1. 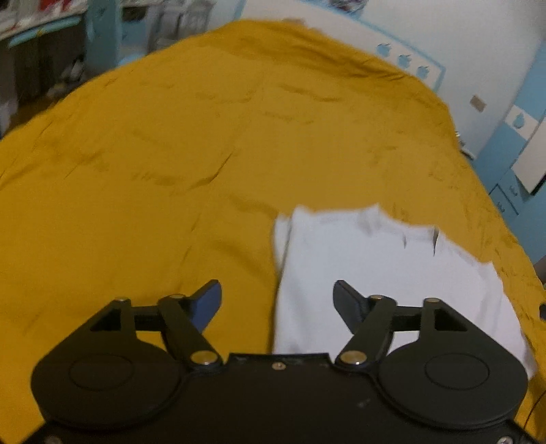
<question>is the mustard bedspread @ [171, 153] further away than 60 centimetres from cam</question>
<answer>no</answer>
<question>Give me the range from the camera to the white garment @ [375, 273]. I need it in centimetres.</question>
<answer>31.4</answer>
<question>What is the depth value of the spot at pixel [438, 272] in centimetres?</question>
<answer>35.6</answer>
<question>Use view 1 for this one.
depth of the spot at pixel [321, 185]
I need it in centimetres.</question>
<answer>40.8</answer>
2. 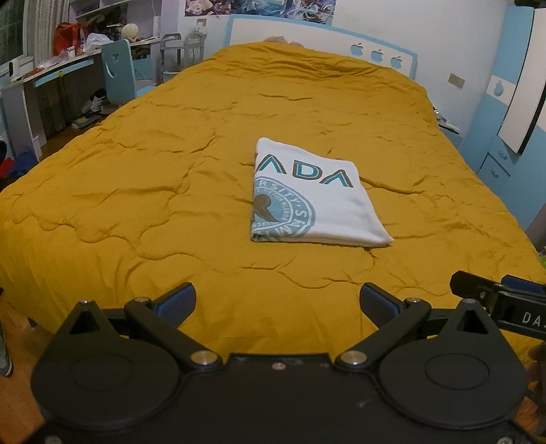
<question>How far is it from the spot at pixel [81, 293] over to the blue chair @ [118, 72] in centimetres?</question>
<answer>132.0</answer>
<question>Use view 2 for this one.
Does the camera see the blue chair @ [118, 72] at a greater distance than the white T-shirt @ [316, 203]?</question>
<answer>yes</answer>
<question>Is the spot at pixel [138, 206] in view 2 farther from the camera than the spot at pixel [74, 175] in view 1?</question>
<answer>yes</answer>
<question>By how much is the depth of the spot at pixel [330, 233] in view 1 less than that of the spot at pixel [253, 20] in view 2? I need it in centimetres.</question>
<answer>114.2</answer>
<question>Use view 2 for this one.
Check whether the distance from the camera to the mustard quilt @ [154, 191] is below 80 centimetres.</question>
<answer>yes</answer>
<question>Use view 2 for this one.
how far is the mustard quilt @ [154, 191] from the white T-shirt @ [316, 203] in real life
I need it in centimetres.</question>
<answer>27.2</answer>
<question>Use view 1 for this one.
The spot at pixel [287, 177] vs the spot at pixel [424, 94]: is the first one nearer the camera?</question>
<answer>yes</answer>
